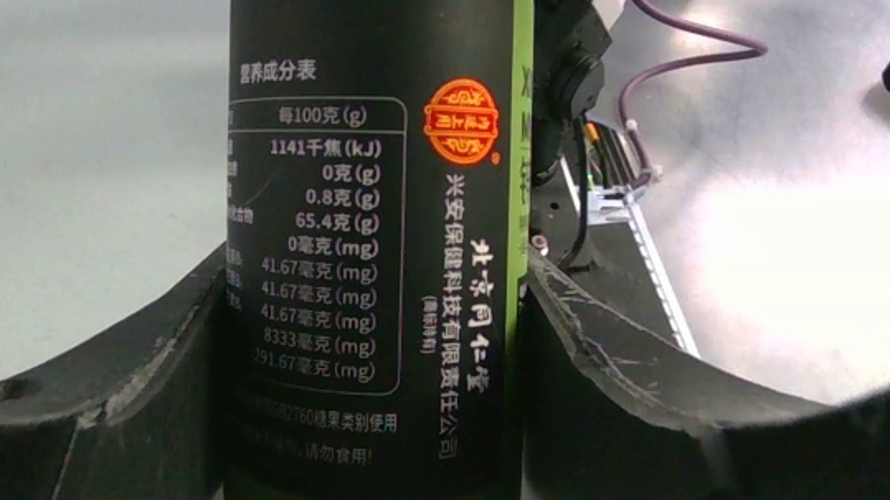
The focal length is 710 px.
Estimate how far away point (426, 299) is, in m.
0.098
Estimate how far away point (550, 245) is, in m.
0.457
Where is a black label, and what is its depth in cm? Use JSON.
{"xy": [369, 179], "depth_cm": 9.6}
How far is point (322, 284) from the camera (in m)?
0.097
